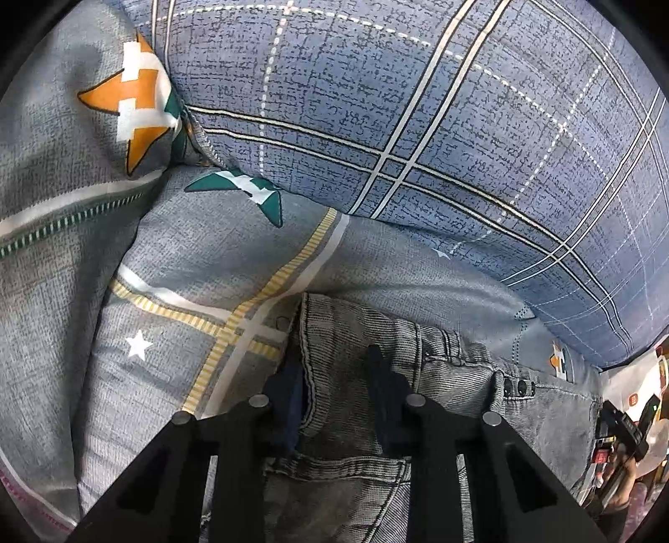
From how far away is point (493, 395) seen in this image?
5.37 inches

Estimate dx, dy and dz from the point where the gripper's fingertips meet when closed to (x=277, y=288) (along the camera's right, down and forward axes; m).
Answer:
(-0.030, -0.034, 0.005)

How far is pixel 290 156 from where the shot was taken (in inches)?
5.68

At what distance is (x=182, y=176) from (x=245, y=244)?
0.074 metres

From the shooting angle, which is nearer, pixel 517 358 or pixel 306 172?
pixel 306 172

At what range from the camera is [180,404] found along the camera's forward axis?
4.12 inches

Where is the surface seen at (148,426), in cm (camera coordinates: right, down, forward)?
(-9.8, 7.4, 9.5)

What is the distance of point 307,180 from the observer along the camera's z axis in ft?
0.525

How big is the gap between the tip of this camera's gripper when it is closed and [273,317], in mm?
36

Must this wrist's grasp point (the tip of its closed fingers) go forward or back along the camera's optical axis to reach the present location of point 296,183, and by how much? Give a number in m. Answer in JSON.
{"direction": "forward", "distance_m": 0.034}

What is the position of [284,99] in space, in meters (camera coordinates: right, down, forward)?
(-0.026, -0.101, 0.110)

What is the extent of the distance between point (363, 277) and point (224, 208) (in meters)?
0.096

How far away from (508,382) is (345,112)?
22.4cm

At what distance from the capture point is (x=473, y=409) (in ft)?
0.435

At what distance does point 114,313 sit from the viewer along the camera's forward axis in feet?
0.340

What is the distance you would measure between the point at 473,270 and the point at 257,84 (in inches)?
7.91

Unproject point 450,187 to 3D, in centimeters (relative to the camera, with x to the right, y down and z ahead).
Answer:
(7.2, -6.1, 13.7)

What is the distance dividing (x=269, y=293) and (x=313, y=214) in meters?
0.062

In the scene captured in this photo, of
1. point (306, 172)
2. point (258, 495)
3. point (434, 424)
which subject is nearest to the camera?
point (258, 495)

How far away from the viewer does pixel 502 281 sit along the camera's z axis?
199 mm

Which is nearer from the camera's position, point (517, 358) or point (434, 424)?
point (434, 424)

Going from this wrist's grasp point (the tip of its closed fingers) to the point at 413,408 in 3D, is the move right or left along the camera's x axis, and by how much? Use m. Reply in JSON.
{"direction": "right", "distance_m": 0.025}

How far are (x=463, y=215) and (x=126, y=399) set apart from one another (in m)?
0.233

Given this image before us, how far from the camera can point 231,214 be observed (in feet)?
0.473

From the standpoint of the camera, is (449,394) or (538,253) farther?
(538,253)

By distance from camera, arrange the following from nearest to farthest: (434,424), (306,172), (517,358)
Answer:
(434,424), (306,172), (517,358)

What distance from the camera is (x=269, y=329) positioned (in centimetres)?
12.9
